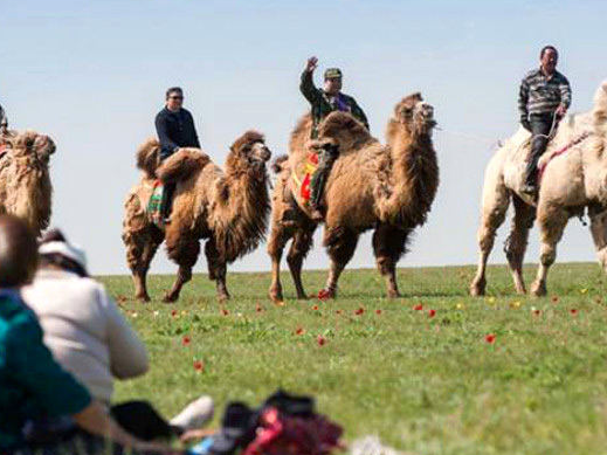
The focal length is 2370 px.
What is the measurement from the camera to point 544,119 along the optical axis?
40.1m

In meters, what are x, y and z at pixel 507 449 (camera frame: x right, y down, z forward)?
(1.14, 1.24, 13.24)

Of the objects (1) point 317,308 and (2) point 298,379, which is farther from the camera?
(1) point 317,308

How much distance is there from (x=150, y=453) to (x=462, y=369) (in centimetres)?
724

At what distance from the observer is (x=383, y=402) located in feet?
54.7

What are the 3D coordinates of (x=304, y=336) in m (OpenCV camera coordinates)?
(0.01, 1.19, 25.94)

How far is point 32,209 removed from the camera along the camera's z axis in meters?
41.0

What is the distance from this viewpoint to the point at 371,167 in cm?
4060

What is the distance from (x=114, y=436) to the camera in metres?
12.7

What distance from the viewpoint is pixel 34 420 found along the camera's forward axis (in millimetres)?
12479

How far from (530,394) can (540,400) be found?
1.74ft

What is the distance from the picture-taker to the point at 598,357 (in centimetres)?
2011

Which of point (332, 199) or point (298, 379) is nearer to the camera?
point (298, 379)

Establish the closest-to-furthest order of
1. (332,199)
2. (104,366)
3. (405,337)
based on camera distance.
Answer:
(104,366), (405,337), (332,199)

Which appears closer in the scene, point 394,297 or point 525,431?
point 525,431

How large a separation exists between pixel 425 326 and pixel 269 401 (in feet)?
47.6

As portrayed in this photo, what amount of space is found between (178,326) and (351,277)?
33.6m

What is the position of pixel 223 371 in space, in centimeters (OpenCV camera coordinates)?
(-69, 124, 2041)

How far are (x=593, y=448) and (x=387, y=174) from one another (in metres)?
27.3

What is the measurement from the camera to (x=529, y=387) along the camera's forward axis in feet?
56.6

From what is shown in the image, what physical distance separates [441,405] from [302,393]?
1692mm

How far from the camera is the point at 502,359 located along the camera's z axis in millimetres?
20395

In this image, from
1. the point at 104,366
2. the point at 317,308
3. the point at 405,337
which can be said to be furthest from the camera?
the point at 317,308
